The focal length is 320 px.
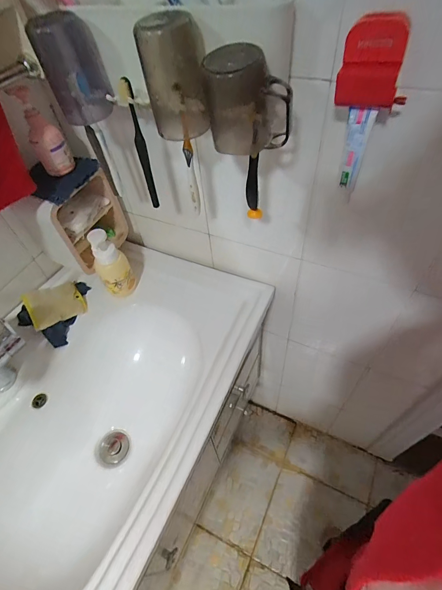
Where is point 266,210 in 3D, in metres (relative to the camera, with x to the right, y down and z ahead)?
(0.079, -0.145, 0.557)

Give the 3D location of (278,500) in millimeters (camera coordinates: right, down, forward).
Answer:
(197, 709, 1114)

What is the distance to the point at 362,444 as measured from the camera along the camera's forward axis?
3.715ft

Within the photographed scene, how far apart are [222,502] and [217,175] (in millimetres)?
1076

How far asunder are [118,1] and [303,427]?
129.6 cm

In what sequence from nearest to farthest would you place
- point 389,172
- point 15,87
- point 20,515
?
point 389,172, point 15,87, point 20,515

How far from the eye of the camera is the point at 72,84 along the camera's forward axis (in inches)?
17.19

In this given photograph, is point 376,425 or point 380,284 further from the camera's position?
point 376,425

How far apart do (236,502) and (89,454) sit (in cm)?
68.5

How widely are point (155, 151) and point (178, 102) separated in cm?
20.0

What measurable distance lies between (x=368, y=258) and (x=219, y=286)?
309mm

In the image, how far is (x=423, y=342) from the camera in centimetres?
62.9

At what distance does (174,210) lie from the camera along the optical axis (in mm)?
671

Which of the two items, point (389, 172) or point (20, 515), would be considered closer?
point (389, 172)

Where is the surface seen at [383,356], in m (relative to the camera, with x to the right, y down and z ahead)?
(0.365, 0.138, 0.723)

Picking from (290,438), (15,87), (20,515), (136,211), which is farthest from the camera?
(290,438)

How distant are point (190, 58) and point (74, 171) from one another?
0.35 m

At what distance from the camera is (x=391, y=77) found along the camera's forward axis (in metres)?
0.34

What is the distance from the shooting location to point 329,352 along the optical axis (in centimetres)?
81.8

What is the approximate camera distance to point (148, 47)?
0.34 metres

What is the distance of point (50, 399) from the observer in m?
0.64

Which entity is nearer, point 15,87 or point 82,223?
point 15,87

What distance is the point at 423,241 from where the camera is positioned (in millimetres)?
501
